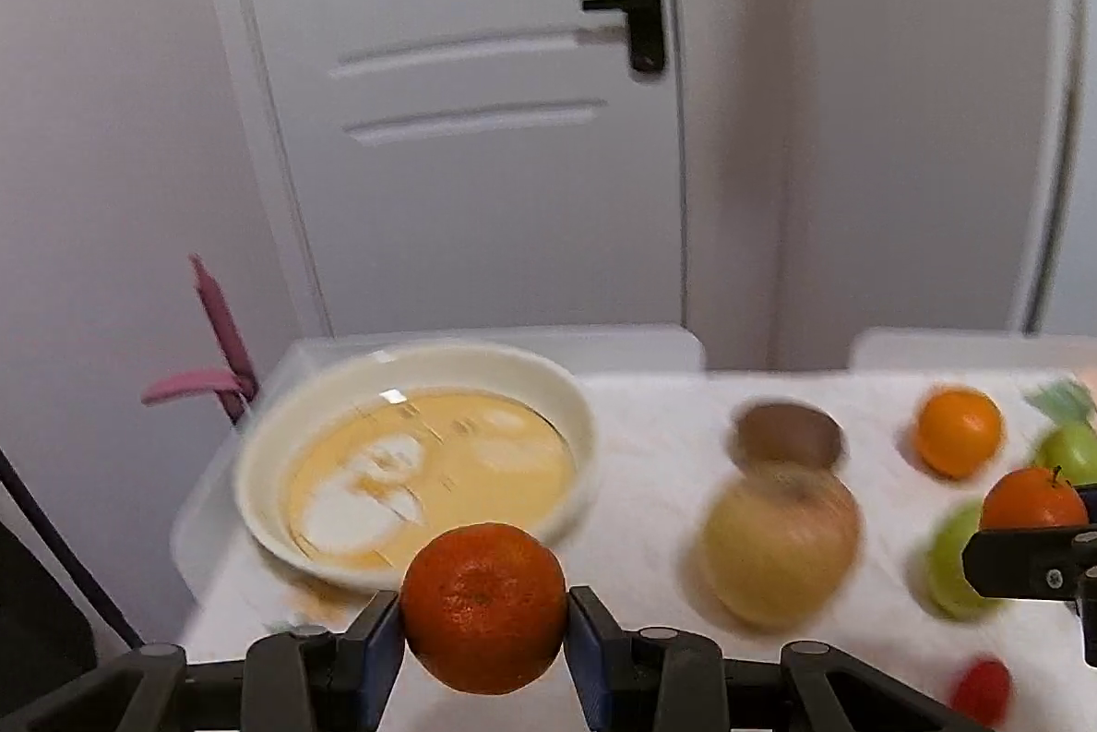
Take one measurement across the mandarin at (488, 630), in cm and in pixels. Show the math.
Real size ≈ 3.7 cm
Endpoints: (471, 525), (499, 694)
Apparent size = √((499 − 471)² + (694 − 525)²) = 171 px
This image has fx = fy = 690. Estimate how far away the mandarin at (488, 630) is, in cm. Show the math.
Distance = focal length × real size ÷ apparent size = 690 × 3.7 ÷ 171 = 14.9 cm
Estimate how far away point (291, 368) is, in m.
0.45
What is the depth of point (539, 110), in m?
1.13
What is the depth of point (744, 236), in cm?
122.4
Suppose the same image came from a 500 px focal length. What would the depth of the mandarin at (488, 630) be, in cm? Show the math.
Distance = focal length × real size ÷ apparent size = 500 × 3.7 ÷ 171 = 10.8 cm
